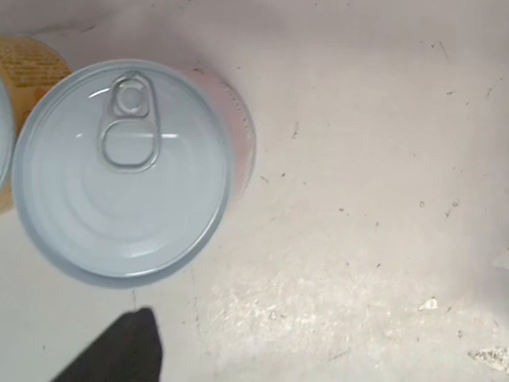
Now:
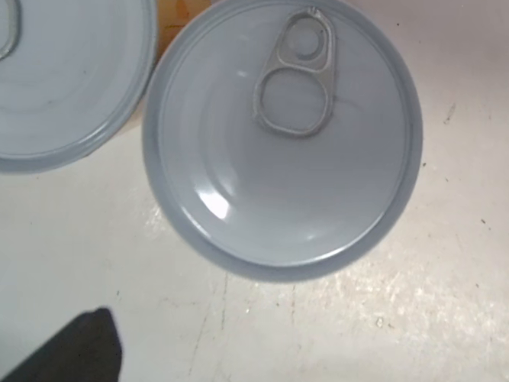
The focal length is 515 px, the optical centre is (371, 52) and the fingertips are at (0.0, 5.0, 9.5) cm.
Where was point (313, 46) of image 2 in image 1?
[137, 100]
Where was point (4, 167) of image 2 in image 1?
out of view
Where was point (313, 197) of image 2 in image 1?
[159, 213]
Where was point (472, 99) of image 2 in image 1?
[312, 114]
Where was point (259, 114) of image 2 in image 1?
[103, 160]
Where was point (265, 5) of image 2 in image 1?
[95, 78]
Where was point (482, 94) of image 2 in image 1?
[319, 107]
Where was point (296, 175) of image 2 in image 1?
[142, 199]
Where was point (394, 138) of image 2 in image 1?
[214, 152]
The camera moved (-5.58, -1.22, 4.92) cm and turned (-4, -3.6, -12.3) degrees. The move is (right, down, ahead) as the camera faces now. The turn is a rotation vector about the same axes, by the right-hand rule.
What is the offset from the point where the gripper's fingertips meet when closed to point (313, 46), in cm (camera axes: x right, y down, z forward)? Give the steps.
Match in image 1: (137, 100)
Lens distortion: small
With the camera's turn undone = (137, 100) rotated by (4, 3.6, 12.3) degrees = (174, 17)
Disparity in x = 174 - 313 = -139 px
Pixels from centre = 174 - 371 = -197 px
Depth = (focal length * move right - pixels from centre * move ahead) / disparity = (515 * (-5.58) - (-197) * 4.92) / (-139) = (-2873.7 - (-969.24)) / (-139) = -1904.46 / (-139) = 13.7 cm
Right of the camera = (x - centre x) * depth / focal length = (313 - 371) * 13.7 / 515 = -1.5 cm
Down from the camera = (y - centre y) * depth / focal length = (46 - 52) * 13.7 / 515 = -0.2 cm
From the fingertips = (right, down, depth) - fingertips = (-1.5, -0.2, 13.7) - (0.0, 5.0, 9.5) = (-1.5, -5.2, 4.2) cm
Is that point where the fingertips would close? no
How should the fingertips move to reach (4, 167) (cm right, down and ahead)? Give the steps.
Match in image 1: out of view, so can't triangulate
Depth ≈ 13.7 cm
Right of the camera ≈ -9.8 cm
Down from the camera ≈ 2.9 cm
From the fingertips = (right, down, depth) - fingertips = (-9.8, 2.9, 13.7) - (0.0, 5.0, 9.5) = (-9.8, -2.1, 4.2) cm
Is that point where the fingertips would close? no
